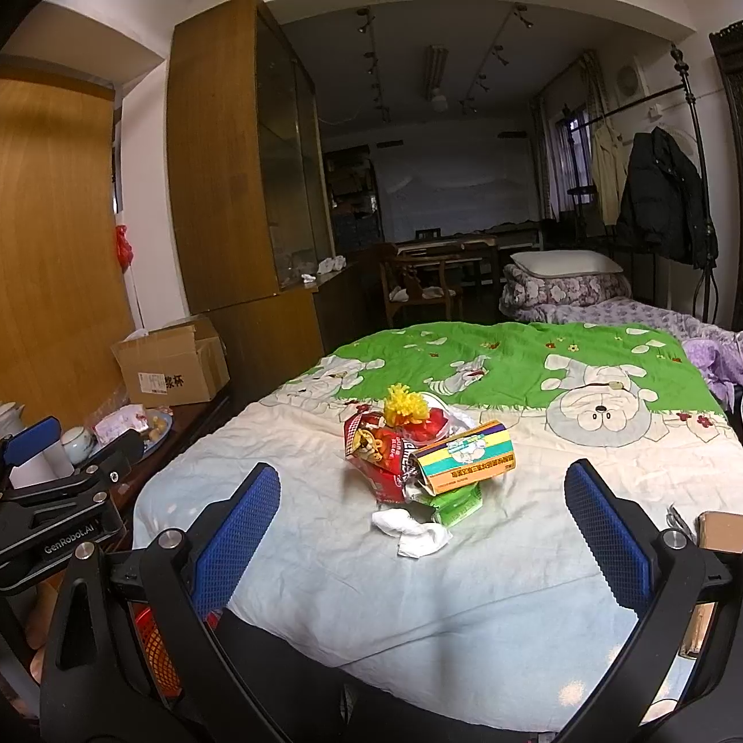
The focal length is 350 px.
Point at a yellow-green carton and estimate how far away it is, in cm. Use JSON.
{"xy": [458, 504], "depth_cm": 34.9}
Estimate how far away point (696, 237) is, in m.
1.27
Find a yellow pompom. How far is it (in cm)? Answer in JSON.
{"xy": [405, 403], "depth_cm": 38.5}
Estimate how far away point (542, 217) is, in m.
3.81
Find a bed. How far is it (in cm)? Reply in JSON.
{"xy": [319, 578], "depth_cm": 29.5}
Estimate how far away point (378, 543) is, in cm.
33.4
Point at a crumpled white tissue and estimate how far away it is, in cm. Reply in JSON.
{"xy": [414, 529], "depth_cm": 32.4}
